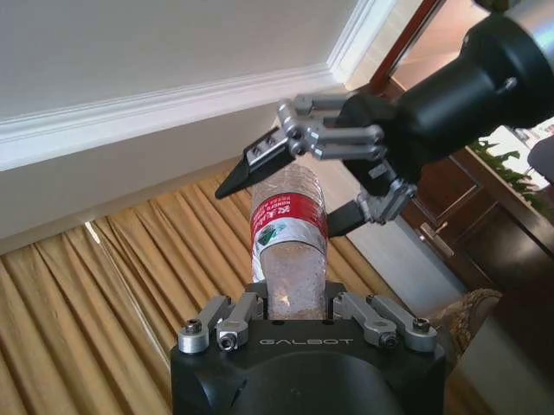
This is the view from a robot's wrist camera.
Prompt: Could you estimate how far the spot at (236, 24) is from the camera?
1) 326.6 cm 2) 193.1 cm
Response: 2)

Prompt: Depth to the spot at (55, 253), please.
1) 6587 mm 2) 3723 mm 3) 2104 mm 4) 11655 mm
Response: 3)

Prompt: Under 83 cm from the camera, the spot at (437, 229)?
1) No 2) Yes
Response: 1)

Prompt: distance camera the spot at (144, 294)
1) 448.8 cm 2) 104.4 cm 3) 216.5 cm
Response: 3)

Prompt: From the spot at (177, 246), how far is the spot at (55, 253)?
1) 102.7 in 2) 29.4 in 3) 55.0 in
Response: 2)

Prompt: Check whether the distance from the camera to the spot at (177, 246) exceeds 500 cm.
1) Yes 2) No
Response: 2)

